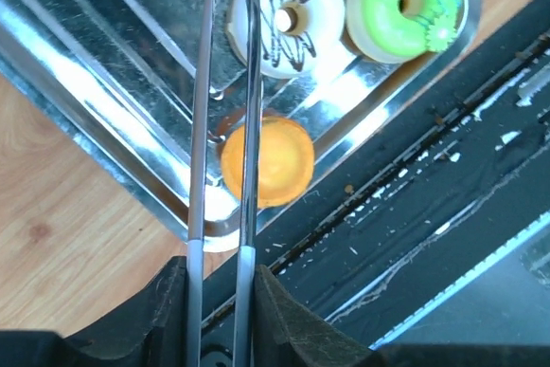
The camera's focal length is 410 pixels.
Suppose a robot drags the green donut a little to the right. Relative to the image, is that toward the centre or away from the centre?
=> Away from the centre
Coming at the orange pastry from the same side as the green donut: is that the right or left in the camera image?
=> Right
In the camera view, is neither 'the gripper is right of the orange pastry' nor 'the orange pastry is left of the gripper' false?
=> No
